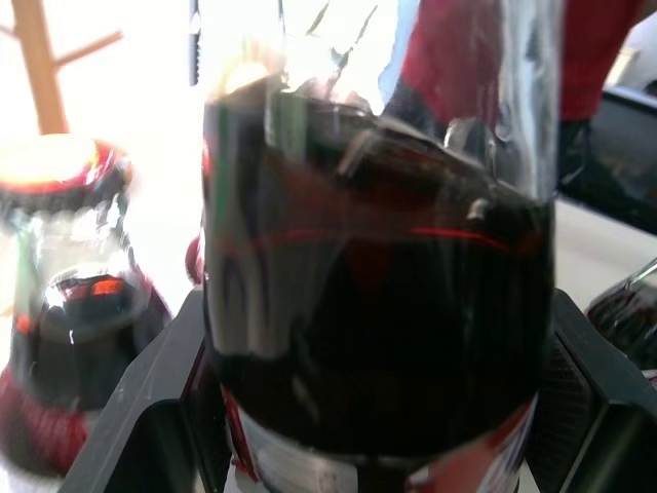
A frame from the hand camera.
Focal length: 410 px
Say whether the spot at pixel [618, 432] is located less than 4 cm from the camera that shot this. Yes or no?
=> No.
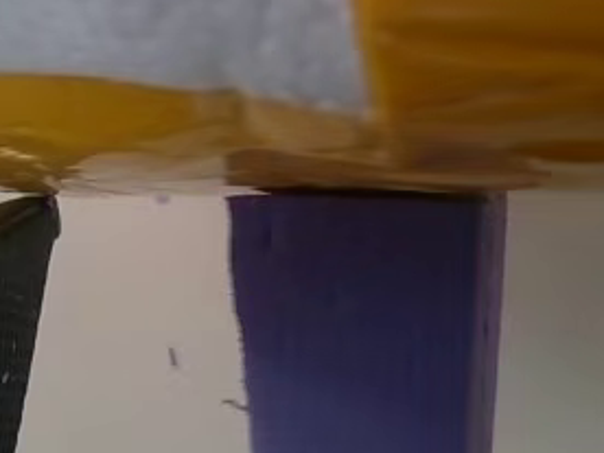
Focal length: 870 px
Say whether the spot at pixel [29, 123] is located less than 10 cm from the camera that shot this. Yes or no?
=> Yes.
